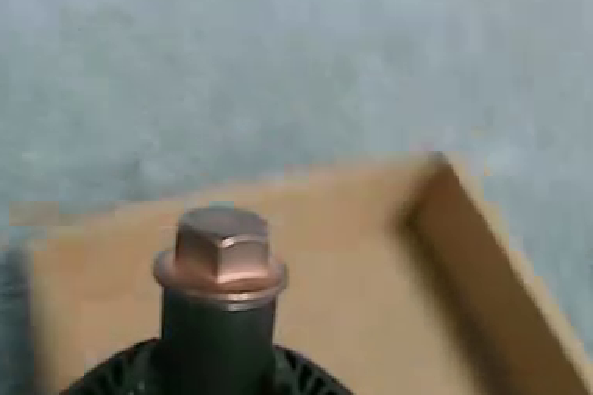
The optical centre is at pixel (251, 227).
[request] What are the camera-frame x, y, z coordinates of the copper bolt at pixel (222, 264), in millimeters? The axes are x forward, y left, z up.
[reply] 112, 5, -6
